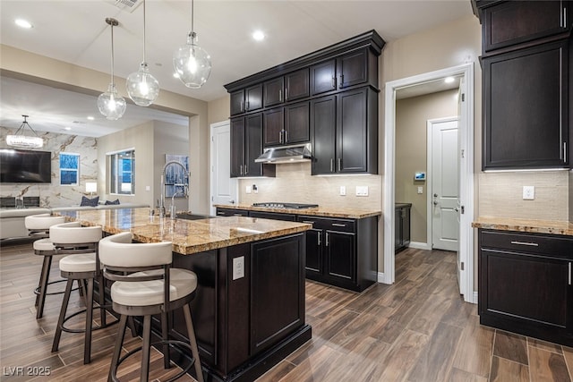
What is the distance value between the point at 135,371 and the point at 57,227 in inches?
45.8

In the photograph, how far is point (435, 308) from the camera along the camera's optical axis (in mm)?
2826

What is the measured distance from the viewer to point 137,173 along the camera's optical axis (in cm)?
848

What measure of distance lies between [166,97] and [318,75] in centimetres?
309

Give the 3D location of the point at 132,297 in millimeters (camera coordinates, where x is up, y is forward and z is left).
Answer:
(-549, 1460, 796)

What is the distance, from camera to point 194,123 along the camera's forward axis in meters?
6.02

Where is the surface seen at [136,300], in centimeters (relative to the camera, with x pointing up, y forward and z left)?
(-56, 146, 77)

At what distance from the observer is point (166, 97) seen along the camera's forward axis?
17.5 feet

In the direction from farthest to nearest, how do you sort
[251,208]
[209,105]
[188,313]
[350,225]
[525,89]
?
[209,105], [251,208], [350,225], [525,89], [188,313]

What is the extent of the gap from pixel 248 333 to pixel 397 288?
2.24m

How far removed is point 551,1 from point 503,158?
1301 mm

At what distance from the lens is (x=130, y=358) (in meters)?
2.01

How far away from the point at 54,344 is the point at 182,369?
106 centimetres

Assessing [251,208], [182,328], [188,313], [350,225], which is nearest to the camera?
[188,313]

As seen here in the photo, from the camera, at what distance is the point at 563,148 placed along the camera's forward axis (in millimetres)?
2258

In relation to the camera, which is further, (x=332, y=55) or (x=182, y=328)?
(x=332, y=55)

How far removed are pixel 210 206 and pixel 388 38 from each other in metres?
4.41

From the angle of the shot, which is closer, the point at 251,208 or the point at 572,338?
the point at 572,338

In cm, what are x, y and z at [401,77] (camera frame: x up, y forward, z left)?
(138, 344, -140)

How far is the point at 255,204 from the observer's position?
4621 mm

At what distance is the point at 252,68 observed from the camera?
4422 mm

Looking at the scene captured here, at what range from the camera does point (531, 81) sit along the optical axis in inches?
93.9

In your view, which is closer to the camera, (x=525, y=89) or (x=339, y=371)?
(x=339, y=371)
